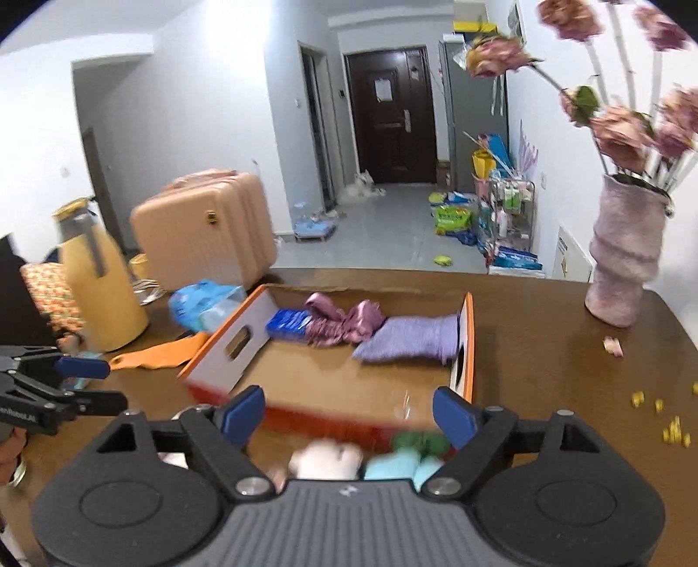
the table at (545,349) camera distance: 16.2 inches
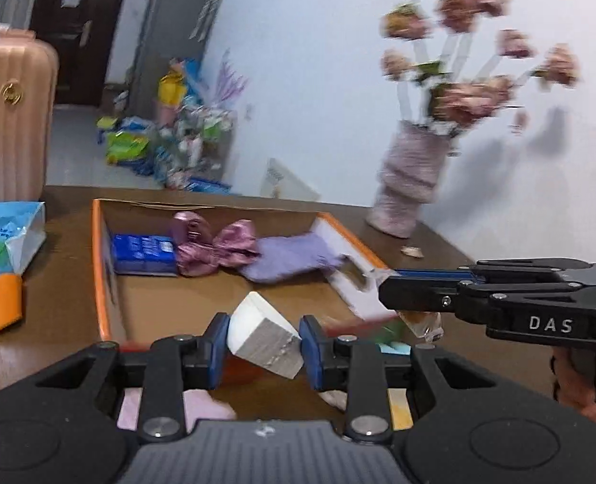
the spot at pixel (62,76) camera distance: 131.9 inches
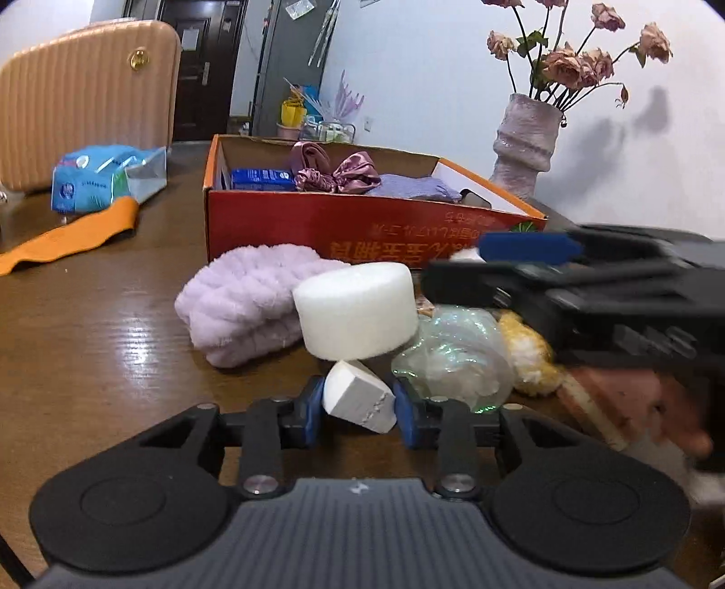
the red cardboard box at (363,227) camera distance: 9.6 inches
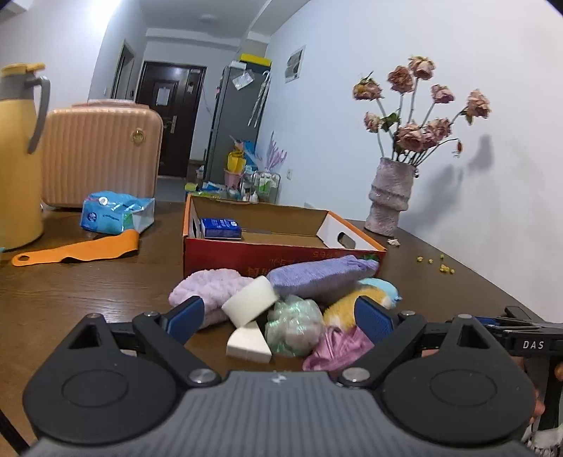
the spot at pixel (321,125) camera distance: 65.9 inches
